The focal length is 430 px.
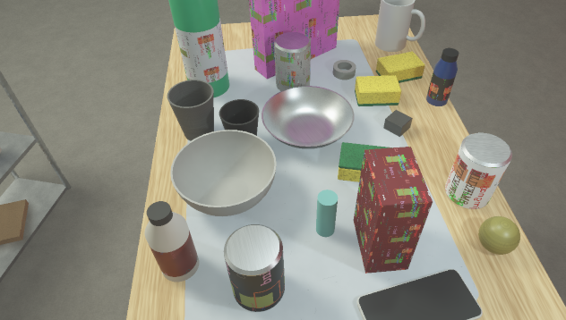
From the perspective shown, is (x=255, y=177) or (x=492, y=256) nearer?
(x=492, y=256)

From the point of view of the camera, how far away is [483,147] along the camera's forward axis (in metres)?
0.644

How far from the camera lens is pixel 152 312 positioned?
0.597m

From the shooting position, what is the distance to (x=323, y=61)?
1.002 metres

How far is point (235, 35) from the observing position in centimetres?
109.2

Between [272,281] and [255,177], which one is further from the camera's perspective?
[255,177]

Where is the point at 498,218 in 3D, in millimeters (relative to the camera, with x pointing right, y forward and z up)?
(316, 621, -86)

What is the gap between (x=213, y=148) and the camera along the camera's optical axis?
2.479 feet

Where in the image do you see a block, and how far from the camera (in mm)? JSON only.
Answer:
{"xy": [398, 122], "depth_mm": 809}

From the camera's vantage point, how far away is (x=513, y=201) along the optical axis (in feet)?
5.981

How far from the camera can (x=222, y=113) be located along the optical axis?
778 mm

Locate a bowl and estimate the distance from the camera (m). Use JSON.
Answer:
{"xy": [307, 116], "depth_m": 0.862}

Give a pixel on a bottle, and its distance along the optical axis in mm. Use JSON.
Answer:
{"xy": [171, 242], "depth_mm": 558}

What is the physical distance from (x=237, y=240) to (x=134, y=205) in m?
1.456

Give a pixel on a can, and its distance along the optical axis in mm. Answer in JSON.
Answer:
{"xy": [255, 266], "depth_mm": 516}

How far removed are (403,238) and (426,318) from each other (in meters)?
0.114

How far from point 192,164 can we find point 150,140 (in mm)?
1501

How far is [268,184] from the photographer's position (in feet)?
2.154

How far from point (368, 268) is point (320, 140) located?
0.282 m

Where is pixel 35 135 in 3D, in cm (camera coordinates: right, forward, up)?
(-96.5, 170.5, 9.6)
